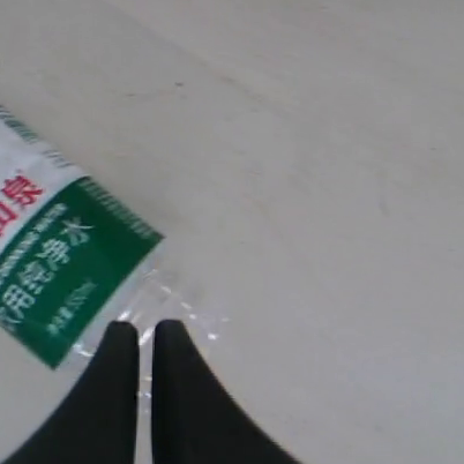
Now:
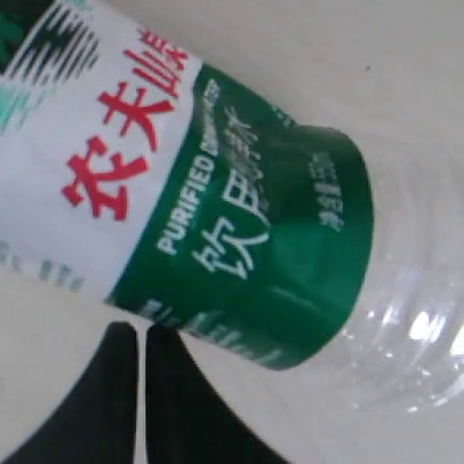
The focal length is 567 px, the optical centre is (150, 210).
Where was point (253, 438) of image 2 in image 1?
on the gripper
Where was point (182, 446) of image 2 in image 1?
on the gripper
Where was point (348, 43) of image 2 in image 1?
out of view
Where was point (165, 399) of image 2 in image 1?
on the gripper
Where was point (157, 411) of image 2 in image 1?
on the gripper
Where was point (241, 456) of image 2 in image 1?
on the gripper
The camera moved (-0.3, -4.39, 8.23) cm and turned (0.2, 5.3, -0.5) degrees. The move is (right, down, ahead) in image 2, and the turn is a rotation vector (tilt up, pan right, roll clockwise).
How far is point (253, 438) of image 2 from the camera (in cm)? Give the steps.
In image 1: it moves with the camera, so can't triangulate
Depth by eye ≈ 7.6 cm
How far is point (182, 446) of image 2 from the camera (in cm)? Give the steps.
In image 1: it moves with the camera, so can't triangulate
Depth by eye ≈ 7.3 cm
